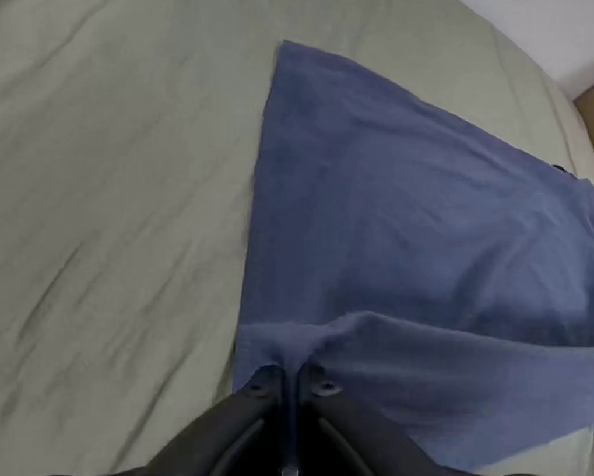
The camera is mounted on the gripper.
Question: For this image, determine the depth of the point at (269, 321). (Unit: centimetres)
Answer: 18.5 cm

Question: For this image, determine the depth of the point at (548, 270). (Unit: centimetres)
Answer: 31.2 cm

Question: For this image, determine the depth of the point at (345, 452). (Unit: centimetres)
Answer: 6.6 cm

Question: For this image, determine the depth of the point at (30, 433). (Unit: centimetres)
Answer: 11.4 cm

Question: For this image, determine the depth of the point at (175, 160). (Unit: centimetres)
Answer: 20.5 cm

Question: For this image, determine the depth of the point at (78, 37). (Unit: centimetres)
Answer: 21.1 cm

